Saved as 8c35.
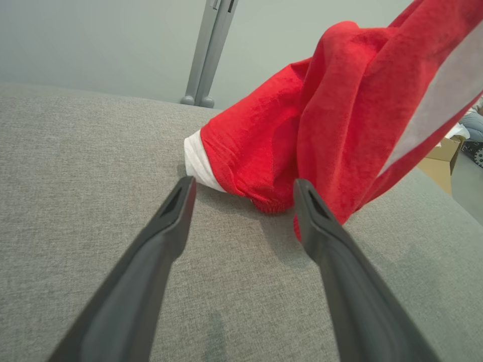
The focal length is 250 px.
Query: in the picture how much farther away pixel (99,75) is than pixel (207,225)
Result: 12 in
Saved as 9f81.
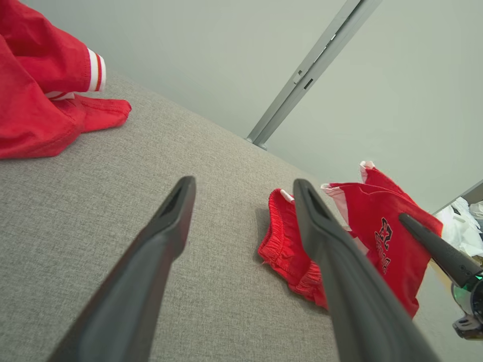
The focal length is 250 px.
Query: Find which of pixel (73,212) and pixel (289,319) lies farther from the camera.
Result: pixel (289,319)
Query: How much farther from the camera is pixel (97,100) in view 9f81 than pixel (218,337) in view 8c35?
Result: 4 in
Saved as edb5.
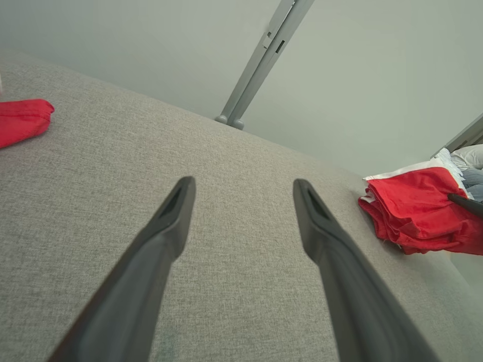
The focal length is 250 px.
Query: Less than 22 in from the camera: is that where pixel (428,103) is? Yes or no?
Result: no
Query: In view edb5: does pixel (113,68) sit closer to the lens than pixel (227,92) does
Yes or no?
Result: yes
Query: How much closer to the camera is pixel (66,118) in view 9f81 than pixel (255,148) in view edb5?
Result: 7 in
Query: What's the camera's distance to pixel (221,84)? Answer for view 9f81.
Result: 25 in
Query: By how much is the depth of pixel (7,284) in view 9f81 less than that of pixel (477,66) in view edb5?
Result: 25 in
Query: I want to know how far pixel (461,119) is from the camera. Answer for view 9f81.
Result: 31 in
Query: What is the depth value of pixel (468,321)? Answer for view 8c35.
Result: 10 in
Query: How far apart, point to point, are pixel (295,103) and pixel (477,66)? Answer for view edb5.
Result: 25 in
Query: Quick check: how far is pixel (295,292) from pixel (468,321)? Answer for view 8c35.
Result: 9 in
